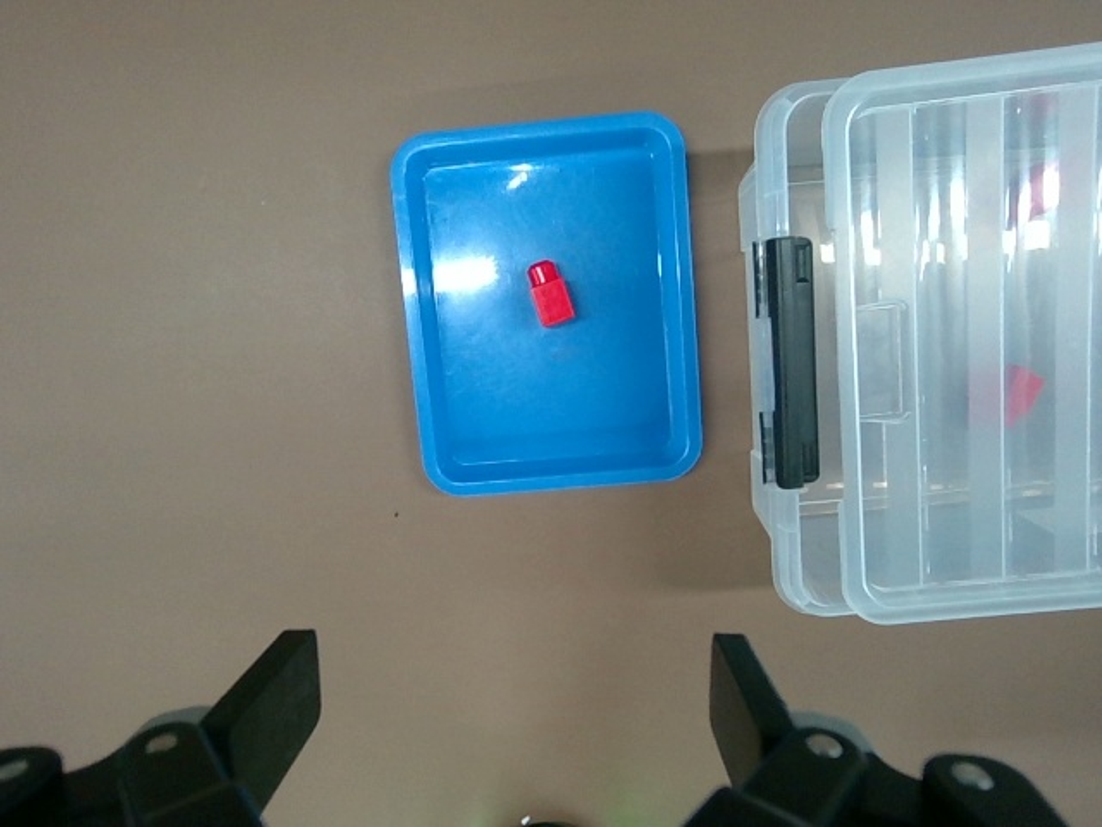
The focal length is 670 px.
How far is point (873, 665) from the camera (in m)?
0.689
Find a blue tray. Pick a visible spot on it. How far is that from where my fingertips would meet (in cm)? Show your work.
Where the fingertips would meet: at (514, 673), depth ≈ 16.4 cm
Blue tray: at (529, 405), depth ≈ 65.2 cm
Forward = object depth − fingertip depth = 65.2 − 16.4 = 48.8 cm
Right of the fingertips ≈ -1.6 cm
Down from the fingertips ≈ -7.7 cm
Distance = √(forward² + right² + down²) = √(48.8² + (-1.6)² + (-7.7)²) = 49.4 cm
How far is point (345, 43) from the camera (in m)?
0.605
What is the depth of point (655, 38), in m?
0.601
